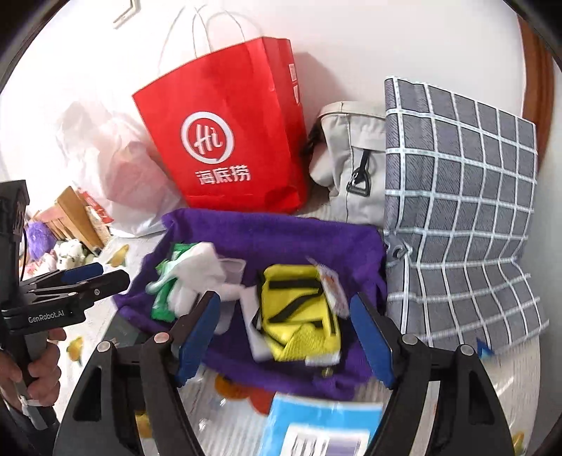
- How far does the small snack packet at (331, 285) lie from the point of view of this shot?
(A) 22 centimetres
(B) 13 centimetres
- A
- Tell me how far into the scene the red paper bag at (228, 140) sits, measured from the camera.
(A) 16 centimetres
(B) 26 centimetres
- B
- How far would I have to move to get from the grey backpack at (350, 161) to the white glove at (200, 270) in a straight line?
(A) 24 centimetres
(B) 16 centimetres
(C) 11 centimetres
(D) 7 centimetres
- A
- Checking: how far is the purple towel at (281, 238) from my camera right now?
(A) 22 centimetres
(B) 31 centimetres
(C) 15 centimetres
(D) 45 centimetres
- B
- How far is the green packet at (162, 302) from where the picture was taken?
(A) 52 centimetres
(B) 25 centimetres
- B
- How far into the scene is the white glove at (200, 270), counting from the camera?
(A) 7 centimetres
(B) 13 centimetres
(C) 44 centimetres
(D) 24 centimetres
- D
